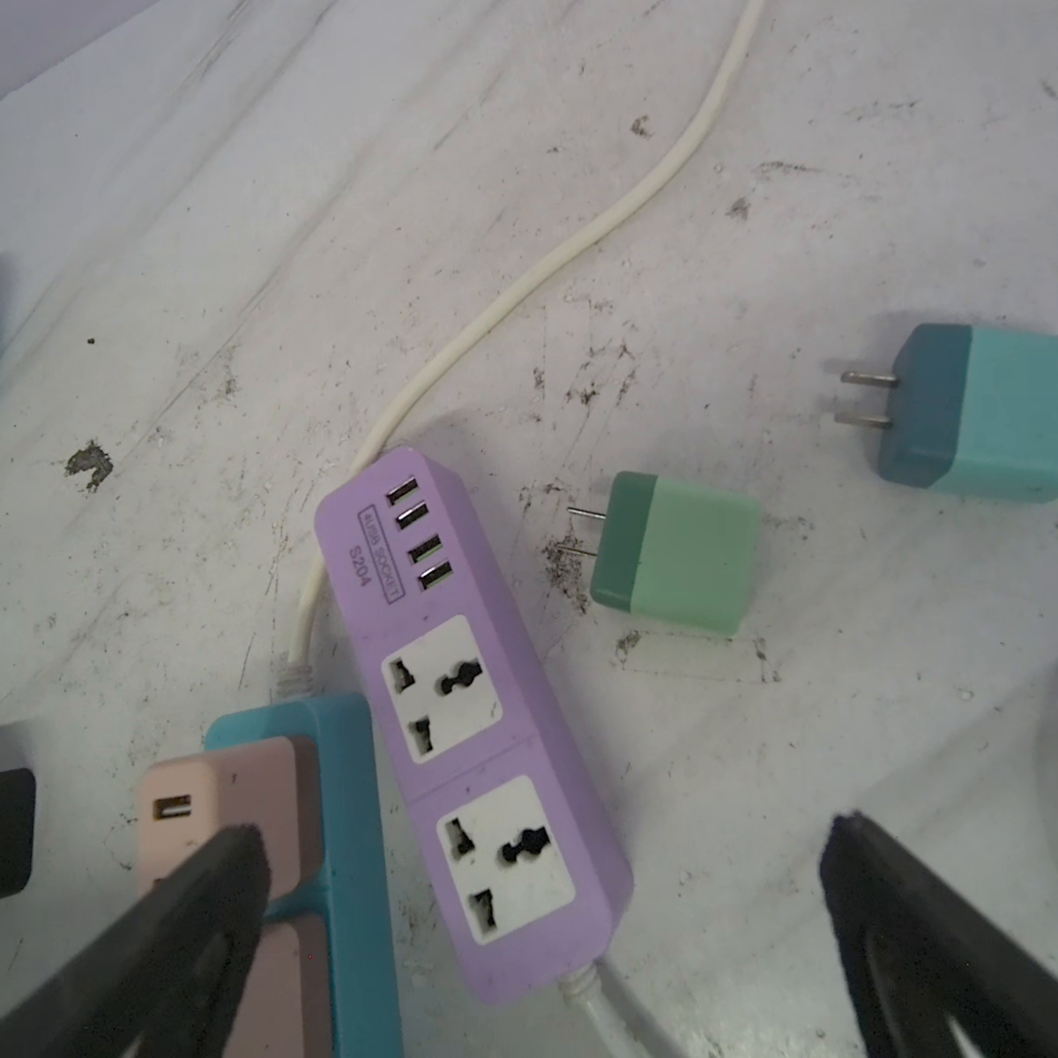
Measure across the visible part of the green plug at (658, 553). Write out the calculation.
Actual size ≈ 4.0 cm
Edges: (644, 615), (675, 480)
Apparent size = √((675 − 644)² + (615 − 480)²) = 139 px
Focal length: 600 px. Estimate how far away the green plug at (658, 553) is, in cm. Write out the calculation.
Distance from the camera = focal length × actual size / apparent size = 600 × 4.0 / 139 = 17.3 cm
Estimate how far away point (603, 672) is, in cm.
20.6
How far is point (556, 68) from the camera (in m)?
0.264
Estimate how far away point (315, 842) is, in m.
0.178
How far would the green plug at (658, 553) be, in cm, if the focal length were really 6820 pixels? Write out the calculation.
Distance from the camera = focal length × actual size / apparent size = 6820 × 4.0 / 139 = 196.3 cm
